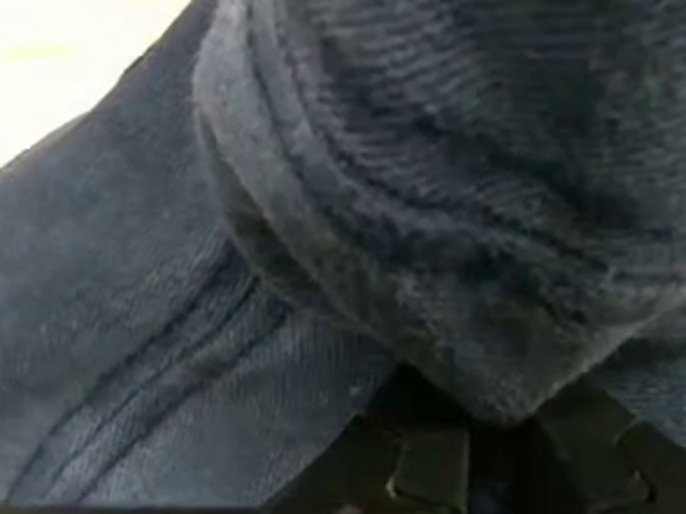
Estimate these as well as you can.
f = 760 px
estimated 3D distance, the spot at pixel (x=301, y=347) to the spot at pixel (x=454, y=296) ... 1.0 inches.
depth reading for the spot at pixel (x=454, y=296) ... 3.1 inches.
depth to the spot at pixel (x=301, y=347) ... 3.7 inches.
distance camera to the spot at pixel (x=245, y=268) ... 3.8 inches.
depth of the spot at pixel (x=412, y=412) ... 3.0 inches.
